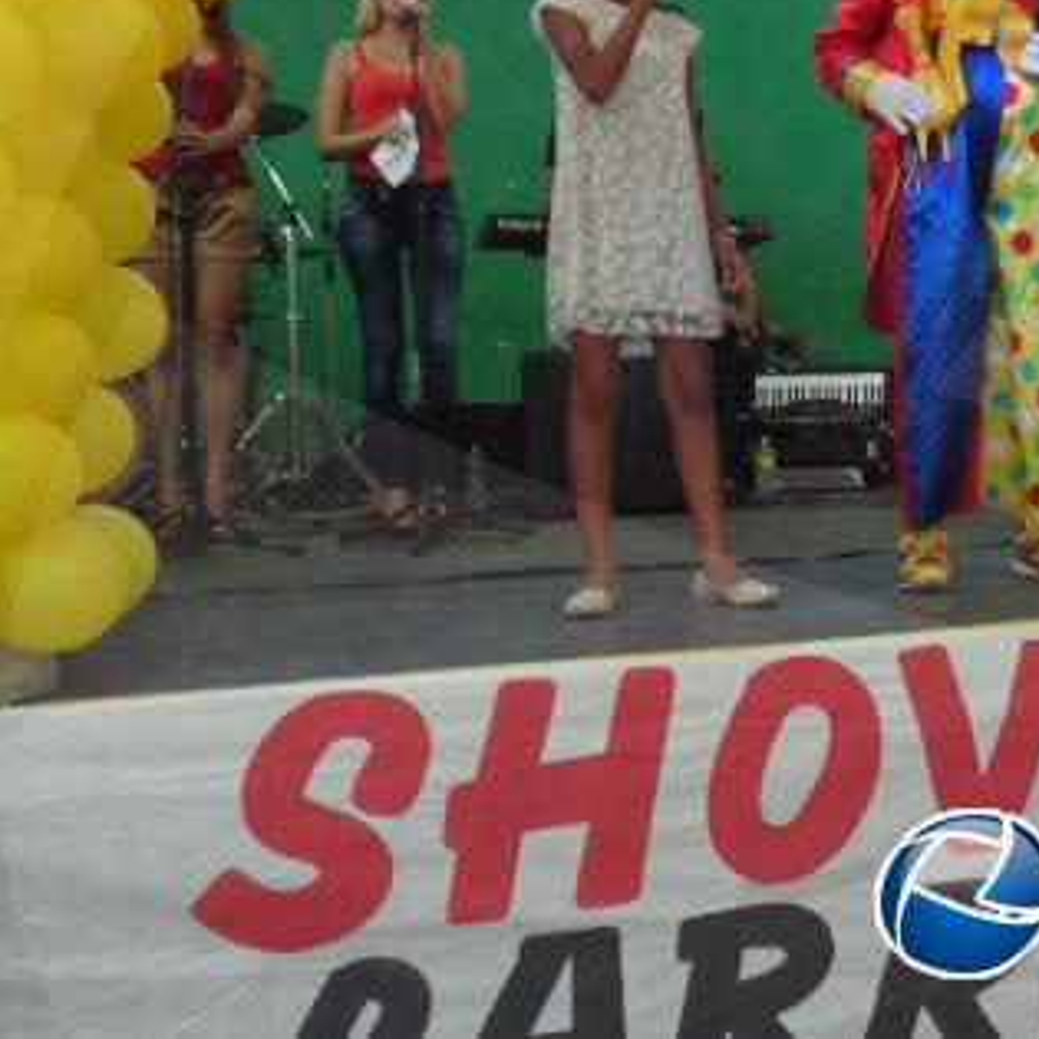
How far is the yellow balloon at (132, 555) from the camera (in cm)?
217.0
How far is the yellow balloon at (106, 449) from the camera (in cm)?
217.0
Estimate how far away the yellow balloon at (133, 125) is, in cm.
218.8
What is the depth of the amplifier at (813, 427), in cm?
421.1
